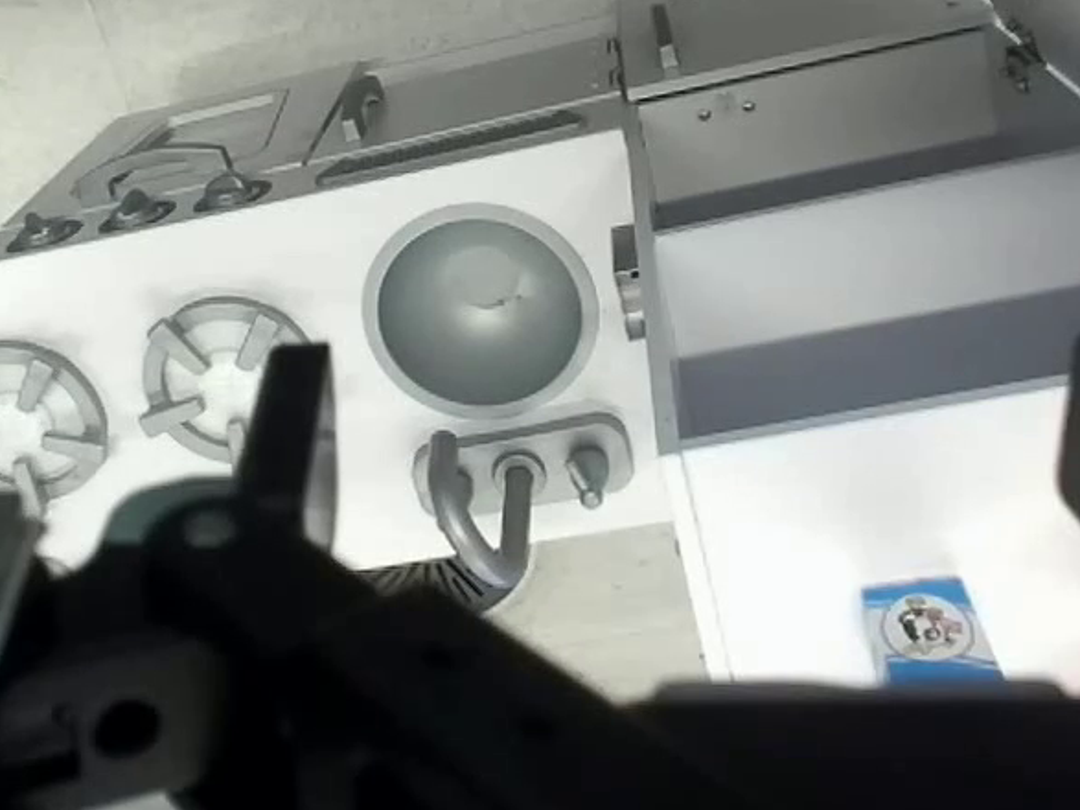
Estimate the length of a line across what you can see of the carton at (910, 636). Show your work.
Physical size ≈ 4.4 cm
Endpoints: (870, 643), (979, 626)
Apparent size = √((979 - 870)² + (643 - 626)²) = 110 px
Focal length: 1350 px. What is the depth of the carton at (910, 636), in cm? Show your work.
Distance from the camera = focal length · physical size / apparent size = 1350 · 4.4 / 110 = 54.0 cm
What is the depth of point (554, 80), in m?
1.082
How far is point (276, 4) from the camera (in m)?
1.346
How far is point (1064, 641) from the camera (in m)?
0.551
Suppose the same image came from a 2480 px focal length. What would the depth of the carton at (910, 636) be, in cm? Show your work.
Distance from the camera = focal length · physical size / apparent size = 2480 · 4.4 / 110 = 99.2 cm
